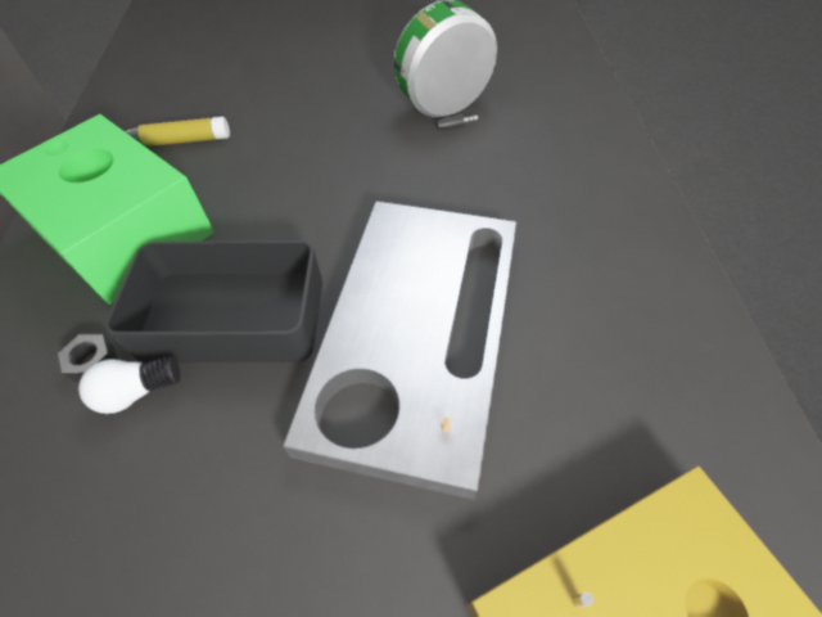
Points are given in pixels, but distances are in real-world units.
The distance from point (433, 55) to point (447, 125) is 2.3 inches.
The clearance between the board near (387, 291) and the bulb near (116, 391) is 3.0 inches.
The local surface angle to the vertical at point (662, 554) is 90°.
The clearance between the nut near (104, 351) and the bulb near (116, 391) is 0.2 inches.
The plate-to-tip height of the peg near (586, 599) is 0.6 inches.
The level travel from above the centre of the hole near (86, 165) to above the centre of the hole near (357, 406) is 9.8 inches.
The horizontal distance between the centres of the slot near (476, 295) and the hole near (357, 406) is 4.0 inches.
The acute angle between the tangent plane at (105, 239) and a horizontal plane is 90°.
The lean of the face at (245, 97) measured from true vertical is 90°.
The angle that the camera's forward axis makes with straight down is 34°.
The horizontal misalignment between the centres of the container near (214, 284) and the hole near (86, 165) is 5.3 inches.
